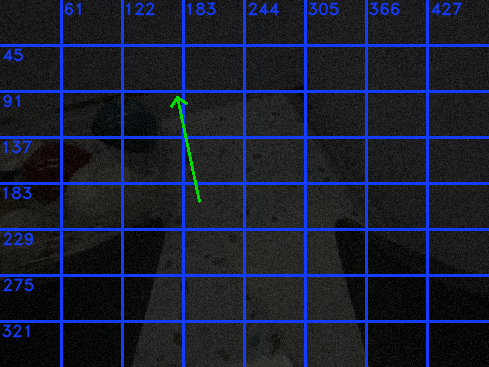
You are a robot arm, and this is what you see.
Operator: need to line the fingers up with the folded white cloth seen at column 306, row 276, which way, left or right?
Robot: right
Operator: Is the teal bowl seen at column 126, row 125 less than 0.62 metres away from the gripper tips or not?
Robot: Yes
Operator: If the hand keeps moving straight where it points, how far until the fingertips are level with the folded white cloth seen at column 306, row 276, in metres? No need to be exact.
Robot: 0.08
